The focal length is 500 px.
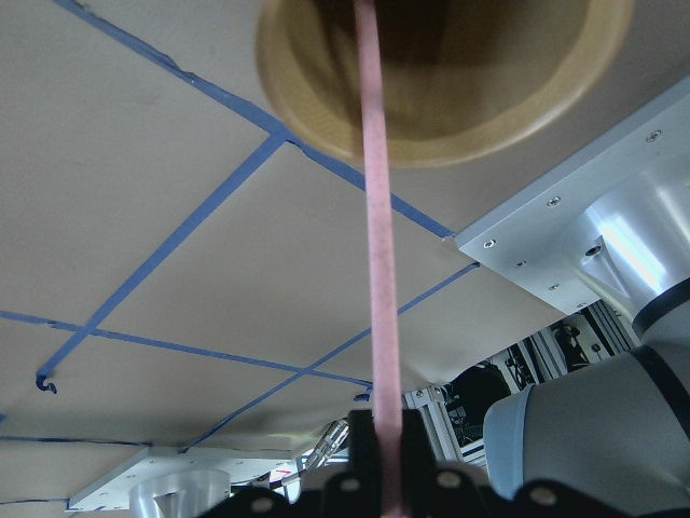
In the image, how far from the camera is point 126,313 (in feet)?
1.30

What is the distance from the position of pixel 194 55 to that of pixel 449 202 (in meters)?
0.21

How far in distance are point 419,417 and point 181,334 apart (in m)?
0.34

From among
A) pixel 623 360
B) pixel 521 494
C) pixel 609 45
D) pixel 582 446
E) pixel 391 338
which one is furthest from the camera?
pixel 623 360

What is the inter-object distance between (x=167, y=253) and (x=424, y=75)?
222mm

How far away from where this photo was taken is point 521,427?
368 mm

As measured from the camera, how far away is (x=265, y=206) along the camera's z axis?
33.5 cm

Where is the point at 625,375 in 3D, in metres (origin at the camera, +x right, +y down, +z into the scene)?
(0.199, 0.086, 0.360)

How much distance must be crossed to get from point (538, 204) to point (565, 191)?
22mm

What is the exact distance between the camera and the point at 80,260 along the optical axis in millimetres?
334

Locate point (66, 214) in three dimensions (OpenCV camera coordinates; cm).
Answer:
(-17.1, -2.5, 29.8)

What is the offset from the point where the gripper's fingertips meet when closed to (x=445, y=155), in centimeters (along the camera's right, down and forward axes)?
(3.0, -10.3, 5.3)

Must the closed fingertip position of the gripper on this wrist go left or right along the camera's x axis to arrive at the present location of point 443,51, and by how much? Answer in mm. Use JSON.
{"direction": "right", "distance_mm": 30}

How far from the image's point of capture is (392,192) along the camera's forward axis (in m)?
0.36

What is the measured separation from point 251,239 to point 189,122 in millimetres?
110

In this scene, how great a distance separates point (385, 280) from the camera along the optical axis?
14.6 cm

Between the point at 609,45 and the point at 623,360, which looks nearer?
the point at 609,45

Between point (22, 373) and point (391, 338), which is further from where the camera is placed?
point (22, 373)

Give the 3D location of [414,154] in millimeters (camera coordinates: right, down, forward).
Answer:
(27, -43, 212)

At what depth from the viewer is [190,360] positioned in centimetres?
48.7

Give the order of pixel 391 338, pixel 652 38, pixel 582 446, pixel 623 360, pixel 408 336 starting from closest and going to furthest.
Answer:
pixel 391 338
pixel 652 38
pixel 582 446
pixel 623 360
pixel 408 336

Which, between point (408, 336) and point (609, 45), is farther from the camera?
point (408, 336)

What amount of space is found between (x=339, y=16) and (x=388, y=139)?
0.167 ft

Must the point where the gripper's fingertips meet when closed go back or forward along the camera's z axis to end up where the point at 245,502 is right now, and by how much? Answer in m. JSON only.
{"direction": "back", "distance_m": 0.055}

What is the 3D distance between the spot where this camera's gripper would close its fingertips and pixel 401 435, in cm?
2.3

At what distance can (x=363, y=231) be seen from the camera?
1.263 ft

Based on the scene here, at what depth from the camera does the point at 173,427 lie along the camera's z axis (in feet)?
2.03
